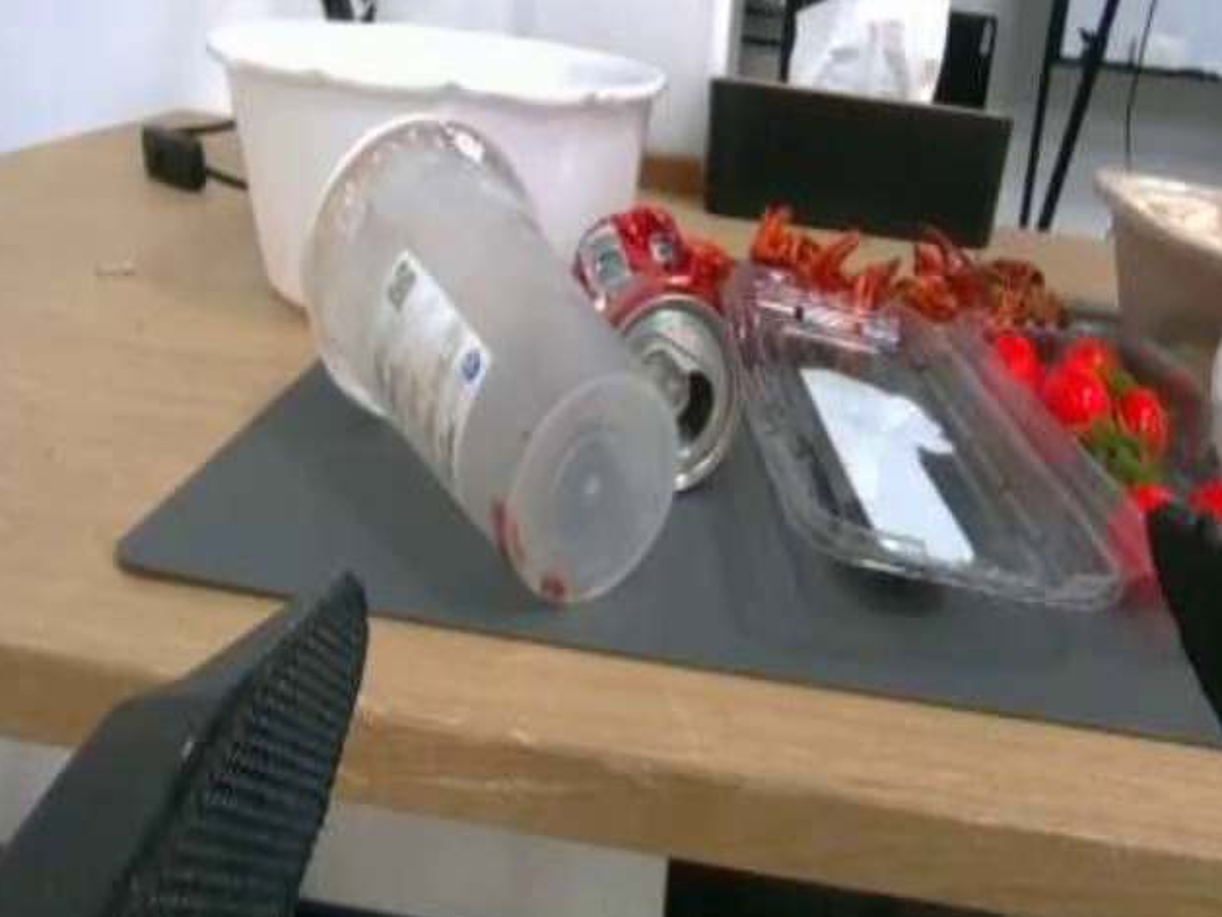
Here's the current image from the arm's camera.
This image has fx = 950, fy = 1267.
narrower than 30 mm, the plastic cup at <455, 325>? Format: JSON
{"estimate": false}

